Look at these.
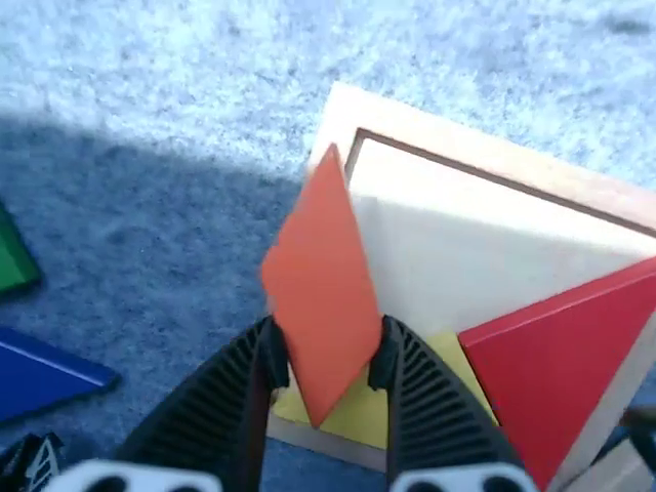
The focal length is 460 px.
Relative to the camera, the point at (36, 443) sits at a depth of 0.16 m.
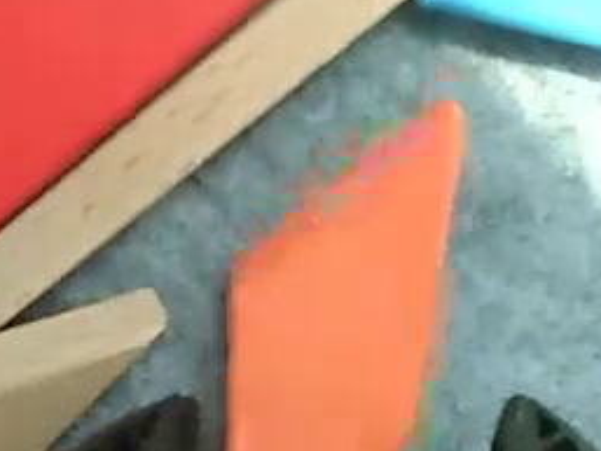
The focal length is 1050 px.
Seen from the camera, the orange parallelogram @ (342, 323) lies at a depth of 0.14 m.
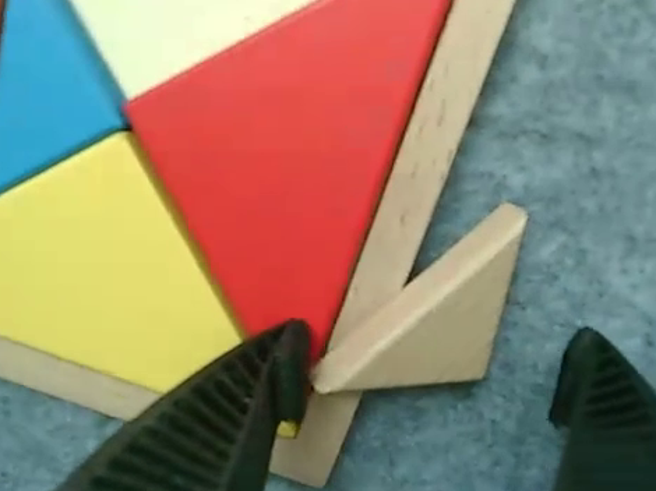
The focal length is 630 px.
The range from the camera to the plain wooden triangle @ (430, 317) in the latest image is 0.12 m.
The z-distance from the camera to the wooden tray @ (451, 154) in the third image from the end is 0.14 m.
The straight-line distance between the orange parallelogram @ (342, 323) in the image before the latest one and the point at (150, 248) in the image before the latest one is 0.03 m.
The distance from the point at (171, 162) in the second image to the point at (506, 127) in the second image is 0.04 m.
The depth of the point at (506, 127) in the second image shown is 0.14 m.
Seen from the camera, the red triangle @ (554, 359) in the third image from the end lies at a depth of 0.15 m.
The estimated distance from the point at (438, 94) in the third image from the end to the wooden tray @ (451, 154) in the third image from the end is 0.02 m.
